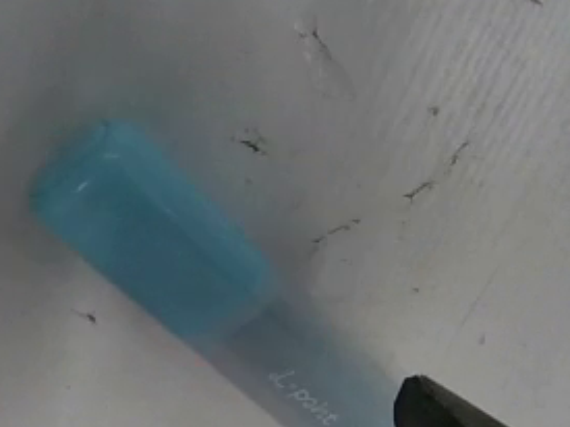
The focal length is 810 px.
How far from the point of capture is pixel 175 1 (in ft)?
0.447

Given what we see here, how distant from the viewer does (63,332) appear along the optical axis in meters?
0.169

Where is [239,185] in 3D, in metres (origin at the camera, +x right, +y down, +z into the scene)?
(-0.009, -0.005, 0.156)

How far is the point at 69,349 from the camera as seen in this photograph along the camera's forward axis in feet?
0.563

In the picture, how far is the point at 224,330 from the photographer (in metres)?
0.154

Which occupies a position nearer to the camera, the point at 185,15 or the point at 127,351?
the point at 185,15

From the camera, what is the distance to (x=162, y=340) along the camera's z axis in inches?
6.83

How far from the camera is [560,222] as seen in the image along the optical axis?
17.0 centimetres

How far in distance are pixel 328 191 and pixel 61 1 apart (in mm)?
60

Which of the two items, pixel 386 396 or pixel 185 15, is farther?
pixel 386 396

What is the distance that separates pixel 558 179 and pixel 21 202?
10.4 cm

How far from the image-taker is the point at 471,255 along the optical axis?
0.172 meters

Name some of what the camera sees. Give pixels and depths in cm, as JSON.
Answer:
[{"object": "blue highlighter", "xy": [162, 247], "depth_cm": 14.1}]

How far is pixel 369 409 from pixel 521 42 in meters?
0.089

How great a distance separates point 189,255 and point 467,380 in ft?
0.269

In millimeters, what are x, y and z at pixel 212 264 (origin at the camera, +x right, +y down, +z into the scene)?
(-13, 9, 146)

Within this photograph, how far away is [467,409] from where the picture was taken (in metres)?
0.122

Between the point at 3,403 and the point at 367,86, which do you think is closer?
the point at 367,86
